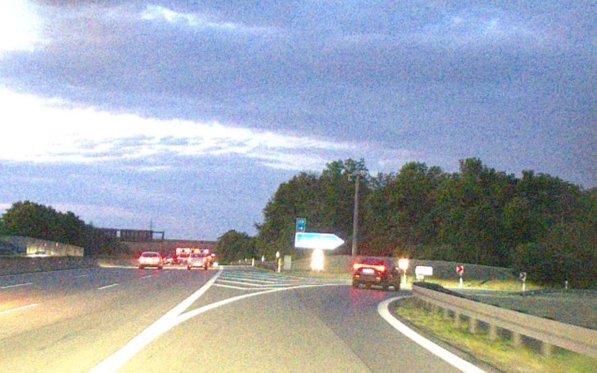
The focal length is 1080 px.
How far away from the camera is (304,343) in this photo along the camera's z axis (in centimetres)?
1763

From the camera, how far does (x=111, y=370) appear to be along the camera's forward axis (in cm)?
1324

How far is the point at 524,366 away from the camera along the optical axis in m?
15.1

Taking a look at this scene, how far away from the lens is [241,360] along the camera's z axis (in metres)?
14.6

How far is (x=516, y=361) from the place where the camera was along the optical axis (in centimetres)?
1572

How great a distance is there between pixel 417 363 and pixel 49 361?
5.00 meters

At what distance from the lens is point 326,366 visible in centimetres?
1409

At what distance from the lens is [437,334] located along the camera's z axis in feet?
68.9

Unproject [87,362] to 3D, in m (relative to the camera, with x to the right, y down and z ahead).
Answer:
(-2.77, 2.20, 14.06)

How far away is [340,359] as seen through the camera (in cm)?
1516

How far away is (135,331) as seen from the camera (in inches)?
767

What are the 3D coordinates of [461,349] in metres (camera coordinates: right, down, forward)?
(2.65, 2.54, 17.53)

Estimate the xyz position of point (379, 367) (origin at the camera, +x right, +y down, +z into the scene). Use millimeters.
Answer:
(1075, 2285, 14221)
